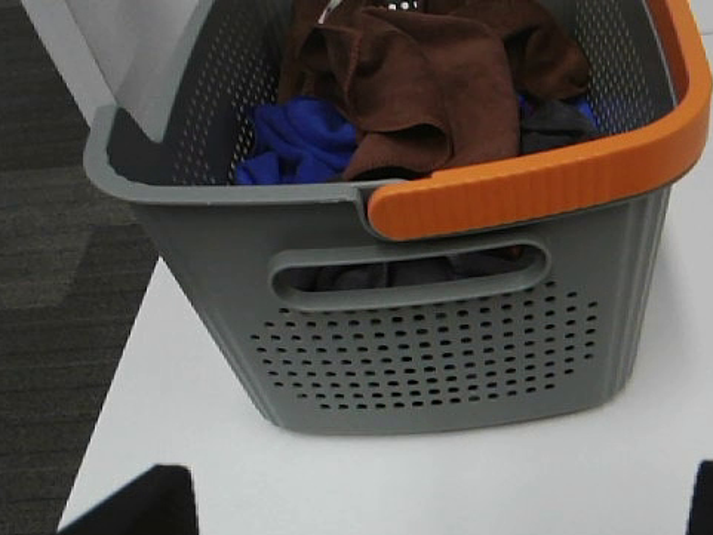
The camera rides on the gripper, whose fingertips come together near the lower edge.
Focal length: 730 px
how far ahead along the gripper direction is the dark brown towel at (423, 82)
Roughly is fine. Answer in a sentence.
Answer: Looking down the gripper's axis, the fingertips are behind the dark brown towel at (423, 82) by 37 cm.
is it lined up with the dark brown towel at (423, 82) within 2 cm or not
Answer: No.
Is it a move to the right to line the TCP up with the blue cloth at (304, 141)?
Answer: No.
